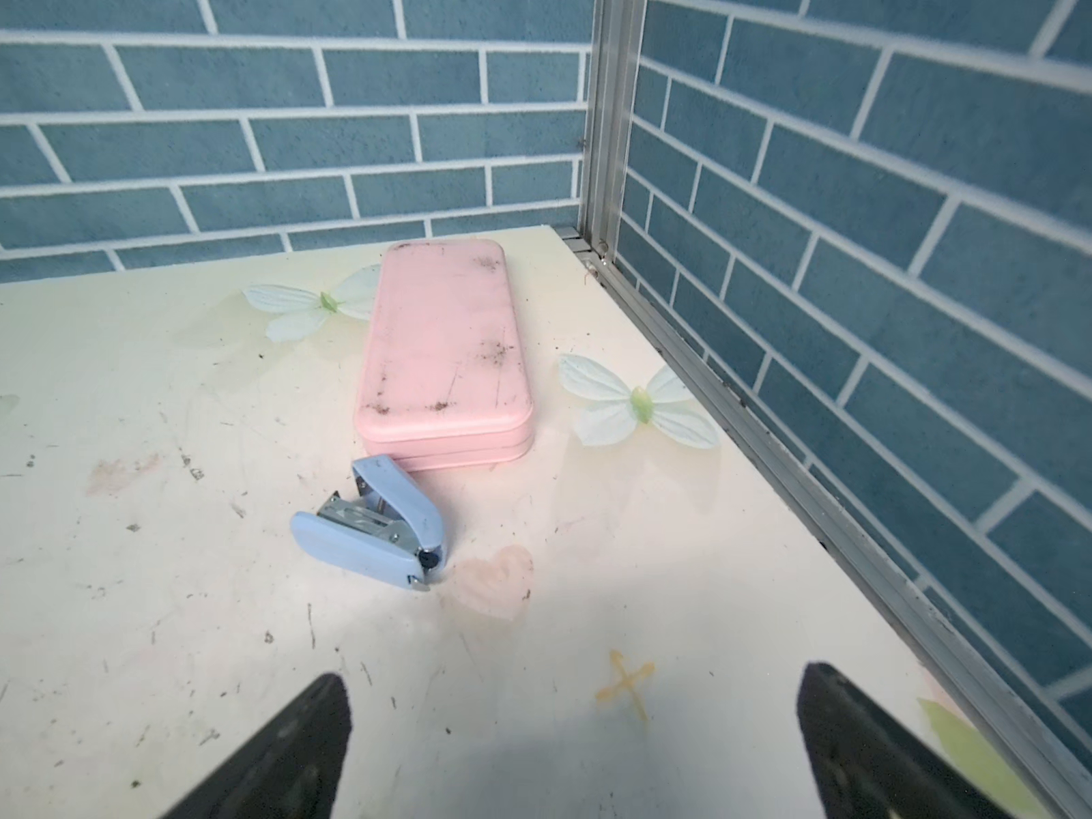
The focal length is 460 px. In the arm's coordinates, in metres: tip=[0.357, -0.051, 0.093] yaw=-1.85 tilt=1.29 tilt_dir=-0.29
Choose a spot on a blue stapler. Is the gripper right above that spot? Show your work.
Blue stapler: pixel (369, 527)
Going straight down, the gripper lands at: (552, 796)
Offset right in the image ≈ -0.076 m
Offset up in the image ≈ 0.078 m
Image right, in the arm's axes = (cos(yaw), sin(yaw)) = (cos(-1.85), sin(-1.85)) = (-0.276, -0.961)
Image up, in the arm's axes = (-sin(yaw), cos(yaw)) = (0.961, -0.276)
Move = offset right · image right + offset up · image up = -0.076 · (-0.276, -0.961) + 0.078 · (0.961, -0.276) = (0.096, 0.052) m
Goal = tip + move = (0.357, -0.051) + (0.096, 0.052) = (0.453, 0.001) m
Length of the move = √(0.096² + 0.052²) = 0.109 m
Lined up (within 0.02 m)? 0.109 ≥ 0.02, so no
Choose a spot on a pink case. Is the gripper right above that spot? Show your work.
Pink case: pixel (444, 347)
Going straight down, the gripper lands at: (552, 796)
Offset right in the image ≈ -0.066 m
Offset up in the image ≈ 0.189 m
Image right, in the arm's axes = (cos(yaw), sin(yaw)) = (cos(-1.85), sin(-1.85)) = (-0.276, -0.961)
Image up, in the arm's axes = (-sin(yaw), cos(yaw)) = (0.961, -0.276)
Move = offset right · image right + offset up · image up = -0.066 · (-0.276, -0.961) + 0.189 · (0.961, -0.276) = (0.200, 0.011) m
Goal = tip + move = (0.357, -0.051) + (0.200, 0.011) = (0.557, -0.040) m
Length of the move = √(0.200² + 0.011²) = 0.200 m
Lined up (within 0.02 m)? 0.200 ≥ 0.02, so no
